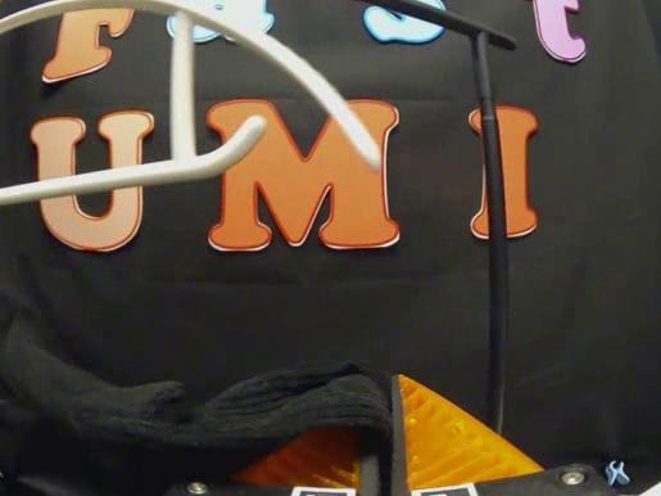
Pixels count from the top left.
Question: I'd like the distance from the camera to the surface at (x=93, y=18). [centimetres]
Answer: about 70.6cm

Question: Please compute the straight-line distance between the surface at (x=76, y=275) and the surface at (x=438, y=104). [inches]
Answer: about 35.1in

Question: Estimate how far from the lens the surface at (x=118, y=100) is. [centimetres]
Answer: about 74.9cm

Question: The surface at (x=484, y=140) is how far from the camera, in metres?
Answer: about 0.349m

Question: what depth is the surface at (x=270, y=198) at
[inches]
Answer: about 30.3in

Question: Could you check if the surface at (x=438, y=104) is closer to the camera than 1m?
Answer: yes

